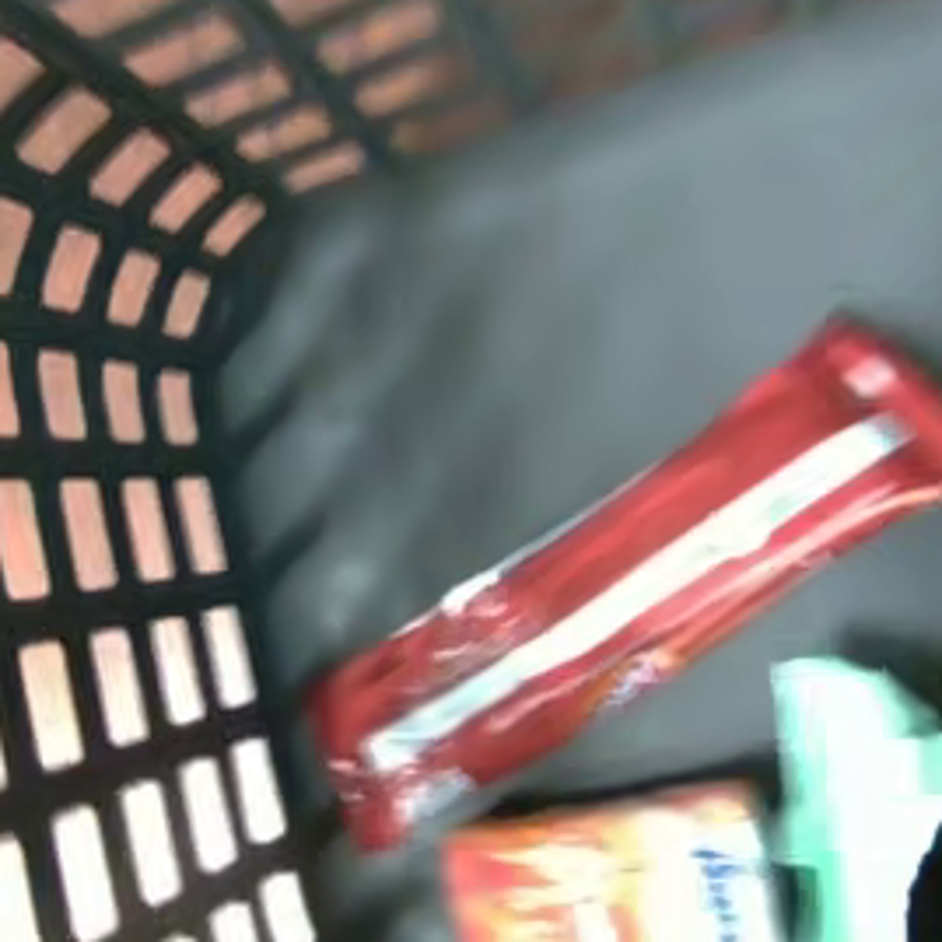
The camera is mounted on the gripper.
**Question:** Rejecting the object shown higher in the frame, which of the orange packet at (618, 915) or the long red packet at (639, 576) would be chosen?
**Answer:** The orange packet

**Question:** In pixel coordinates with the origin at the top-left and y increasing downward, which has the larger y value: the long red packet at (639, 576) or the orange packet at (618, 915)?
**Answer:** The orange packet

